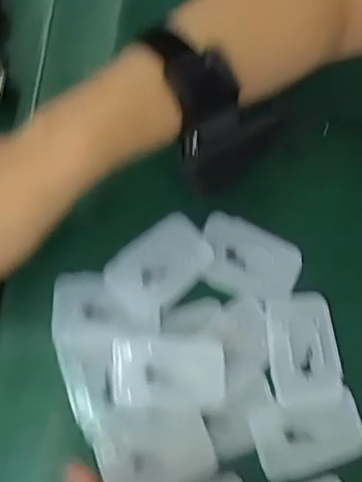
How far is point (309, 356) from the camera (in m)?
0.352
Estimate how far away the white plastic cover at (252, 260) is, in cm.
37.0
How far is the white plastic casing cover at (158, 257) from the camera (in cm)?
36.5
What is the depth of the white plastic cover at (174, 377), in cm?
34.6
